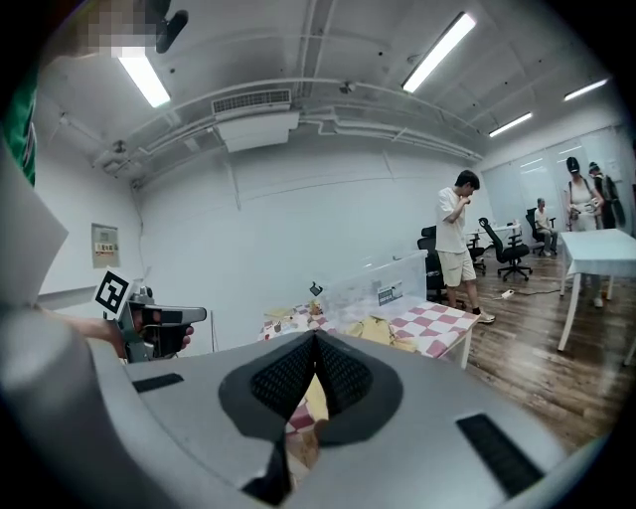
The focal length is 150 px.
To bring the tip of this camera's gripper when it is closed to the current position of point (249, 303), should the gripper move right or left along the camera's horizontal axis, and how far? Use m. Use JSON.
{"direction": "left", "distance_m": 0.904}

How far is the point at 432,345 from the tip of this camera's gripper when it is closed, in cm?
57.3

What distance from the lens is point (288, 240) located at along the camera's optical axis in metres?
2.007

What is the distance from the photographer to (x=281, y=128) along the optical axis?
61.09 inches

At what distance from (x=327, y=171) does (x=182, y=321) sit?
2.461 metres

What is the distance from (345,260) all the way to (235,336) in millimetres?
1927

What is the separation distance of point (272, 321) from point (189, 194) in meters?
2.197

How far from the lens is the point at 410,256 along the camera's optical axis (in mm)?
673

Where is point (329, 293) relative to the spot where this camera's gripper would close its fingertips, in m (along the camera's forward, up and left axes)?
(0.486, -0.089, -0.056)

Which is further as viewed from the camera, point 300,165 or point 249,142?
point 300,165

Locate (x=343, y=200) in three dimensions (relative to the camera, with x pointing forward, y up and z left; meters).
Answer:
(2.170, 0.878, -0.394)

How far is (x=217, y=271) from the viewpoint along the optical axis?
181.0 cm

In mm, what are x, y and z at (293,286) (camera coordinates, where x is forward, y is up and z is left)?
(2012, -387, 321)

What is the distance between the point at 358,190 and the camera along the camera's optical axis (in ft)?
7.292

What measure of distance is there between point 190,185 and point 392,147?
11.838ft

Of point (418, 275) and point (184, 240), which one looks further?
point (184, 240)

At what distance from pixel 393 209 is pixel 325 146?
154.0 cm

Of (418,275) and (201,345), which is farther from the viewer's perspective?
(201,345)

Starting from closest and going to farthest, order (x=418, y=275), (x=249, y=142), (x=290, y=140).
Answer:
1. (x=418, y=275)
2. (x=249, y=142)
3. (x=290, y=140)

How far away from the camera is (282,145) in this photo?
1.996m

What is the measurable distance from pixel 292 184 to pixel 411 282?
1.979m

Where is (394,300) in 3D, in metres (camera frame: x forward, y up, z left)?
(0.672, -0.206, -0.373)

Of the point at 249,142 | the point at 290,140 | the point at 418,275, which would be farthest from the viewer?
the point at 290,140

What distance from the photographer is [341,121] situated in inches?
61.62

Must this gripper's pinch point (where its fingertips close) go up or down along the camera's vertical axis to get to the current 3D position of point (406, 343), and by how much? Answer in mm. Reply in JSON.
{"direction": "down", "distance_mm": 230}

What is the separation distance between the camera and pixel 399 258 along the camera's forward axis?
93.5 cm

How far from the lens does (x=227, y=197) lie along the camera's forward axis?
72.51 inches
